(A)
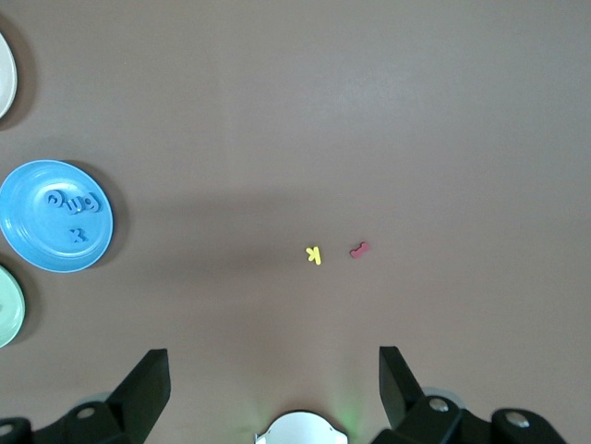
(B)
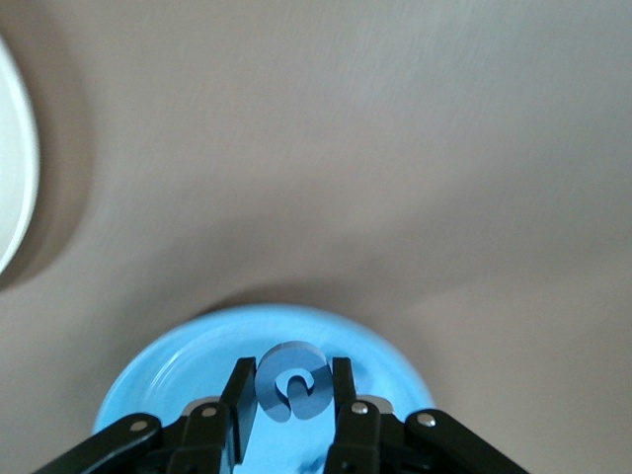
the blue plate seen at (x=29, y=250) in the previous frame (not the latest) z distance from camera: 63.0 centimetres
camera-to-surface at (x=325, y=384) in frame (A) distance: 70.5 centimetres
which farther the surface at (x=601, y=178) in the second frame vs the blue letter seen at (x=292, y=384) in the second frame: the surface at (x=601, y=178) in the second frame
